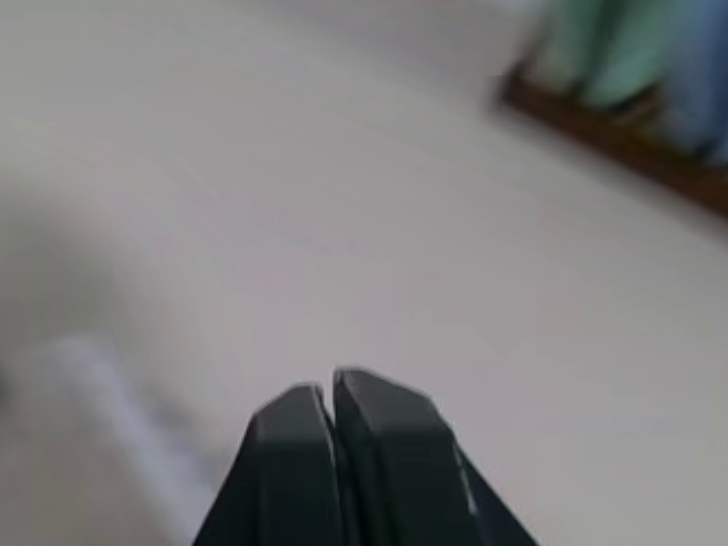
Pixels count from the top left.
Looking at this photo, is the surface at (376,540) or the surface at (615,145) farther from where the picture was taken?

Between the surface at (376,540) and the surface at (615,145), the one lying at greater depth is the surface at (615,145).

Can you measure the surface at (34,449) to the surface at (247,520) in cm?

The distance separating the surface at (34,449) and the surface at (247,520) is roughly 16.4 centimeters.

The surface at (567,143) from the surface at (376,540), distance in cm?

Straight-line distance, the surface at (567,143) to the surface at (376,540): 41.4 centimeters.

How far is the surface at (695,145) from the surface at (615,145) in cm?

In the real scene, the surface at (695,145) and the surface at (615,145) are separated by 3.4 centimeters, point to point.

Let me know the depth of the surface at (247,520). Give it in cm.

The camera is separated from the surface at (247,520) by 7.1 centimeters.

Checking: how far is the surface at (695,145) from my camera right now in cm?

The estimated depth of the surface at (695,145) from the camera is 42.6 centimeters.

